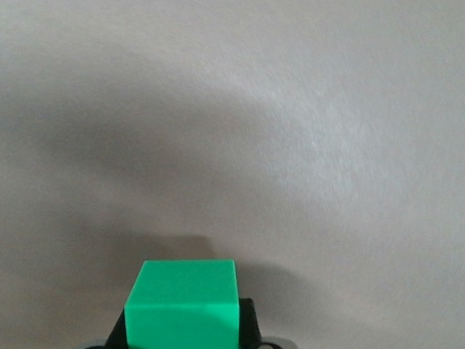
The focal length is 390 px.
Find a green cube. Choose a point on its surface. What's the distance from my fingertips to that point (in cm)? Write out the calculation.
Where the fingertips would meet: at (189, 320), depth ≈ 16.4 cm
Green cube: at (181, 339), depth ≈ 12.0 cm
Ahead = object depth - fingertip depth = 12.0 - 16.4 = -4.4 cm
Right of the fingertips ≈ 0.0 cm
Down from the fingertips ≈ -1.0 cm
Straight-line distance = sqrt(ahead^2 + right^2 + down^2) = sqrt((-4.4)^2 + 0.0^2 + (-1.0)^2) = 4.5 cm
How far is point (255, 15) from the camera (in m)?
0.16
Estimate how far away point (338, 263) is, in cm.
17.5
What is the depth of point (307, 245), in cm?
17.4
